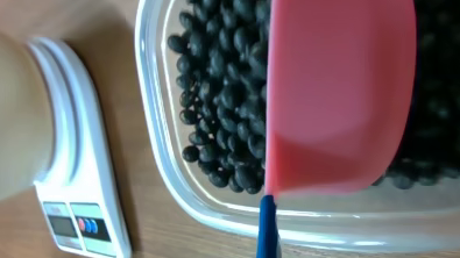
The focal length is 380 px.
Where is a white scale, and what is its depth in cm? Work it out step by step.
Pixel: (77, 191)
Edge pixels: (43, 39), (91, 257)
Size in the image = √((91 - 43)² + (257 - 39)²) = 223 px
Real size ≈ 21.4 cm
Depth = focal length × real size / size in the image = 380 × 21.4 / 223 = 36.5 cm
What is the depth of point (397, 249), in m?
0.112
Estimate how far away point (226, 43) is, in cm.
15.1
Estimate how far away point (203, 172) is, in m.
0.176
